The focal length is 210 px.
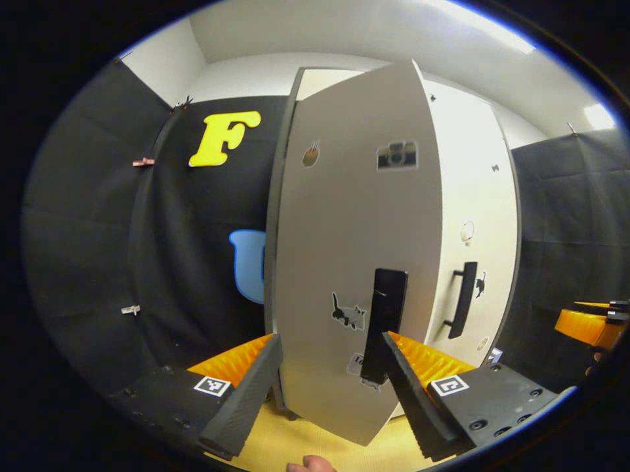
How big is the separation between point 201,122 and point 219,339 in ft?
3.73

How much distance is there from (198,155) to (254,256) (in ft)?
1.87

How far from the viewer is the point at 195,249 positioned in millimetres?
746

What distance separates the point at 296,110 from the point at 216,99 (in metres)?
0.85

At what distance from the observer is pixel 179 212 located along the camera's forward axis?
73.4 cm

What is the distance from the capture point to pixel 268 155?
0.82 m

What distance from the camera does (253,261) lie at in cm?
79.5

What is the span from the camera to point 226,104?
0.80m

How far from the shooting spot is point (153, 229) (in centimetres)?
69.5

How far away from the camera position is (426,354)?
0.10m

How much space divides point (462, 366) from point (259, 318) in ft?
2.75

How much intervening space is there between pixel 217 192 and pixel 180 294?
502mm

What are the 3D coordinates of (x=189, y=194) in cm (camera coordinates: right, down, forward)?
(-52.5, -19.5, 74.6)

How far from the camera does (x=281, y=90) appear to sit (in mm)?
854

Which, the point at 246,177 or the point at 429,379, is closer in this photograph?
the point at 429,379

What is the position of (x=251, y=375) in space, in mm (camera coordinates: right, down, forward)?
(-35, 83, 84)

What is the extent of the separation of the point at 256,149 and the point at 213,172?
0.698 feet

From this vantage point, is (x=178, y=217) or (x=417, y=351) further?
(x=178, y=217)

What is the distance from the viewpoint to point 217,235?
77.0 centimetres

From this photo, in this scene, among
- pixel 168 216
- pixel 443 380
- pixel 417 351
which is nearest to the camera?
pixel 443 380

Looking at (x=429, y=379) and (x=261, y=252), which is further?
(x=261, y=252)

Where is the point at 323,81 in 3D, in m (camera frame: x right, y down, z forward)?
(0.009, -0.403, 0.357)

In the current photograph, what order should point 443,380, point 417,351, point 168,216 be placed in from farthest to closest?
point 168,216 > point 417,351 > point 443,380
